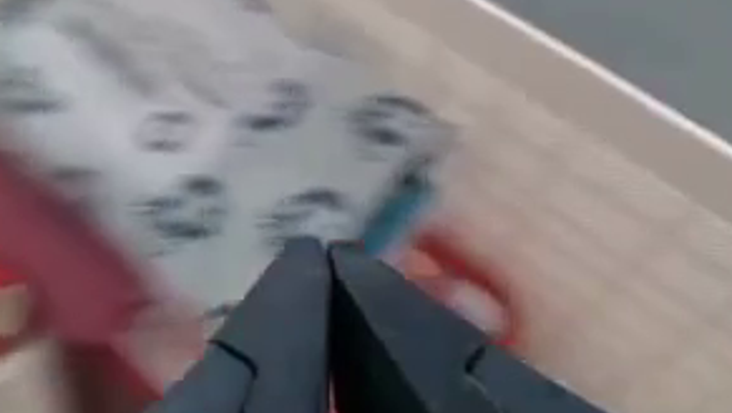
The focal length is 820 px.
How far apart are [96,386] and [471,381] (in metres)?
0.310

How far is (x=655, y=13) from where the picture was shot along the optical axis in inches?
62.63

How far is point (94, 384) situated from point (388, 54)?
18.8 cm

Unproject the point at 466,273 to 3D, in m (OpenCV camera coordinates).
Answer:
(0.042, 0.029, 0.372)

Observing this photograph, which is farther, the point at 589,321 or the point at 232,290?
the point at 589,321

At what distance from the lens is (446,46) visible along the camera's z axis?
0.285 metres

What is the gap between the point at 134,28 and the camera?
1.022 ft

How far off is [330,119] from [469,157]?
2.29 inches

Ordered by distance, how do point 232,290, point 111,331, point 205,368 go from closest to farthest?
point 205,368 < point 232,290 < point 111,331

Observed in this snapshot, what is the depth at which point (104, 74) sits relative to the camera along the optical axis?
1.003 feet

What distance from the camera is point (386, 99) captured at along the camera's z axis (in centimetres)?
31.1

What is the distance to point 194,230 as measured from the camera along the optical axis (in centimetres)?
28.9

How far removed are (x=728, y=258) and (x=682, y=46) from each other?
55.06 inches

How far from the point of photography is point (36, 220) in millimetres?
333

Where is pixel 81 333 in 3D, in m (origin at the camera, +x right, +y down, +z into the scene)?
(-0.119, 0.053, 0.335)

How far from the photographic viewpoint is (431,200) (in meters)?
0.351

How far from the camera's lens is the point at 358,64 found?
0.311 m

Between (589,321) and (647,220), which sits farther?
(589,321)

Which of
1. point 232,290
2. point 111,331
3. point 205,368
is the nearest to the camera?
point 205,368

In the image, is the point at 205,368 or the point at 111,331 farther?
the point at 111,331

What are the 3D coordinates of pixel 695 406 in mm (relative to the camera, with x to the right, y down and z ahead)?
(124, 75, 338)

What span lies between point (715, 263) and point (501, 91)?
0.086 meters
